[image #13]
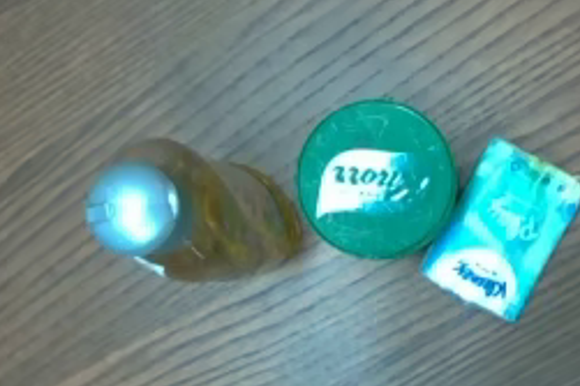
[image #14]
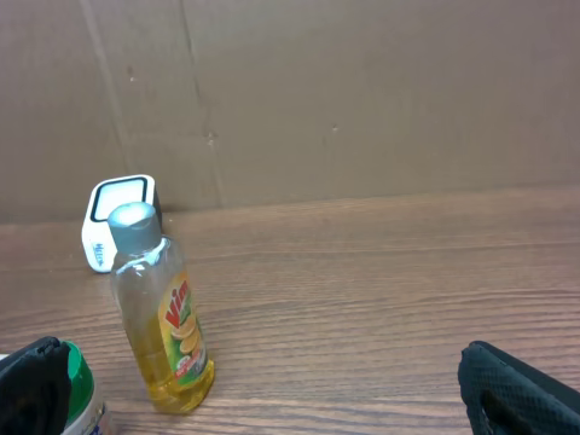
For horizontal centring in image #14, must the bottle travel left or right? Right
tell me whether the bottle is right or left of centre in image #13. Left
